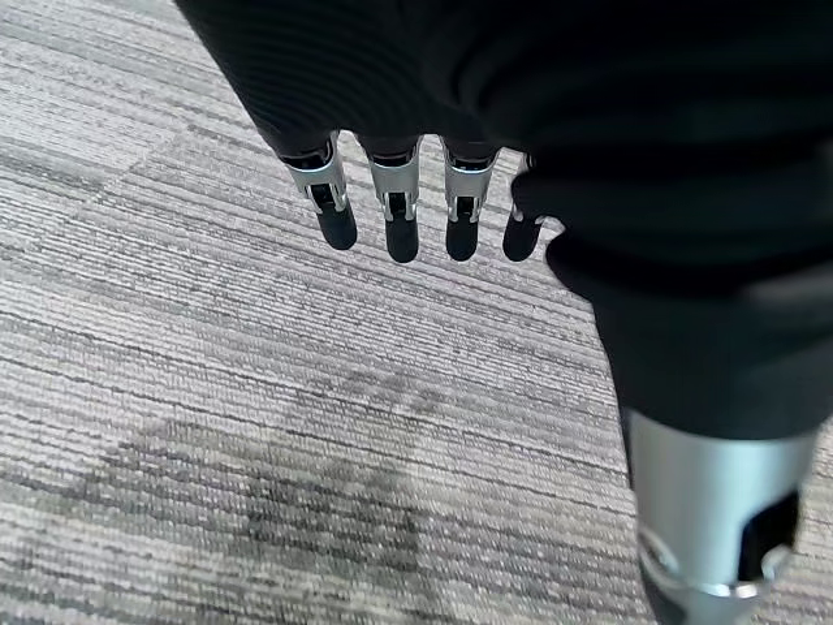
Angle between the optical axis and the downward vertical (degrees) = 44°
